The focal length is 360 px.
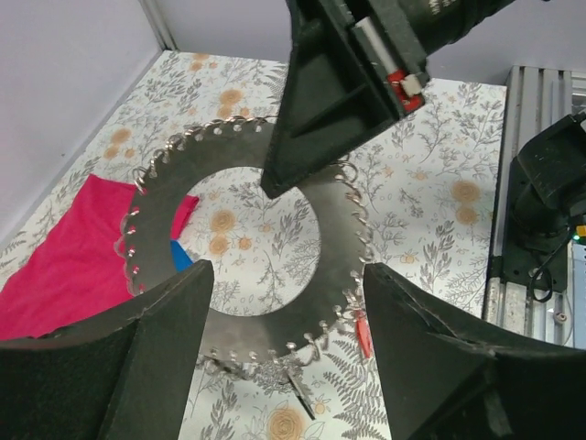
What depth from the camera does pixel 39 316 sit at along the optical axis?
0.472 m

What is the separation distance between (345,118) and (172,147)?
0.097 meters

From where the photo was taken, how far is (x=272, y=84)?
68.7 centimetres

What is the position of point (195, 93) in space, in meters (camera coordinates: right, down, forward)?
(-0.198, -0.260, 0.703)

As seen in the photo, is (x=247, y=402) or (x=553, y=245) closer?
(x=247, y=402)

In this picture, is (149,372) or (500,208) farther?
(500,208)

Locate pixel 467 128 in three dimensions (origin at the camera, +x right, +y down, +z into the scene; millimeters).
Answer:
(276, -154, 566)

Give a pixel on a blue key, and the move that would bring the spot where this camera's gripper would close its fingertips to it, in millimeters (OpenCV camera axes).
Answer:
(180, 257), offset (-63, 0, 60)

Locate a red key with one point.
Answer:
[363,332]

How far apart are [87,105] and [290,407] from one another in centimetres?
66.1

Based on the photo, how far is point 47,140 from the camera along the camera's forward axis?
627 millimetres

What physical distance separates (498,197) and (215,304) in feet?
1.368

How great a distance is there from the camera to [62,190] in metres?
0.618

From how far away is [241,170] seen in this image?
0.584 meters

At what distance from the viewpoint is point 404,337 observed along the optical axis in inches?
3.88

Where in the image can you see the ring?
(275, 315)

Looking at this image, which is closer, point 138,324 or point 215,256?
point 138,324

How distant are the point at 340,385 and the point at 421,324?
35.2 centimetres

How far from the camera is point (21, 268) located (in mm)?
526

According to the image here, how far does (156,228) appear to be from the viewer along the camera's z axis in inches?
7.90
